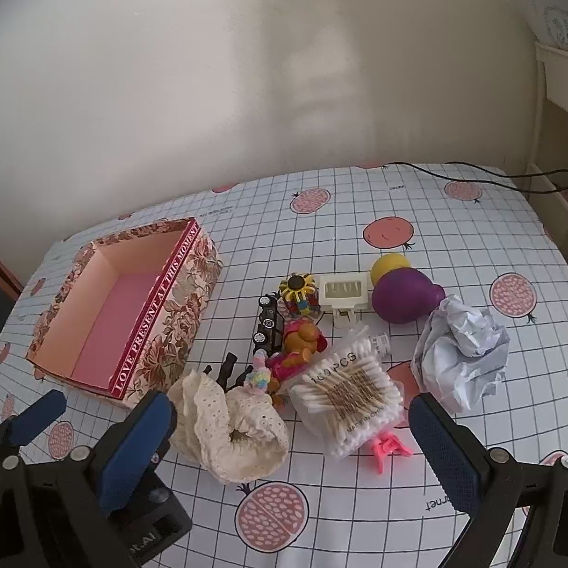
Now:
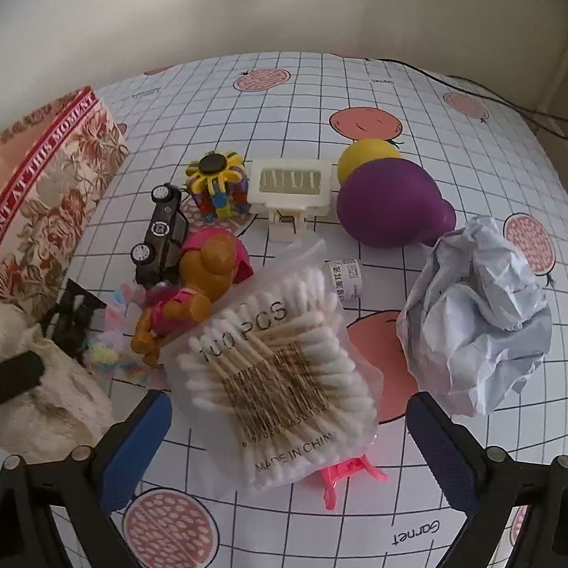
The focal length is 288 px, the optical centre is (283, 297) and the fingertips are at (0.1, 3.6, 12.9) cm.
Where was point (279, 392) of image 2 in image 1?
[356, 393]
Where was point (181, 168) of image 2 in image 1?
[268, 280]
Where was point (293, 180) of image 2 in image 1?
[345, 288]
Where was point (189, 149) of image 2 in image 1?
[270, 265]
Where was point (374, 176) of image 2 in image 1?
[393, 281]
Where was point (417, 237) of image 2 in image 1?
[421, 313]
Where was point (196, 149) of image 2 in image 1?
[275, 265]
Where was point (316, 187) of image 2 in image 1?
[359, 291]
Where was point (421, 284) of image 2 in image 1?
[422, 341]
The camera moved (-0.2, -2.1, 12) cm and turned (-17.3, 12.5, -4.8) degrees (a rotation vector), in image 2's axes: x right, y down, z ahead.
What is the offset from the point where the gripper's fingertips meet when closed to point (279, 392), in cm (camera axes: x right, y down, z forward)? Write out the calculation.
In image 1: (356, 393)
Lens distortion: too large to triangulate
Depth ≈ 11.3 cm
Right of the camera ≈ -0.1 cm
Down from the camera ≈ 3.9 cm
From the fingertips = (right, down, depth) - fingertips = (-0.1, 3.9, 11.3) - (0.1, 3.6, 12.9) = (-0.2, 0.3, -1.6) cm
Between the fingers? yes
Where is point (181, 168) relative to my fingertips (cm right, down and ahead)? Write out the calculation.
In image 1: (268, 280)
Lens distortion: too large to triangulate
Depth ≈ 23.7 cm
Right of the camera ≈ -9.5 cm
Down from the camera ≈ -12.1 cm
From the fingertips = (right, down, depth) - fingertips = (-9.5, -12.1, 23.7) - (0.1, 3.6, 12.9) = (-9.6, -15.7, 10.8) cm
Between the fingers? no
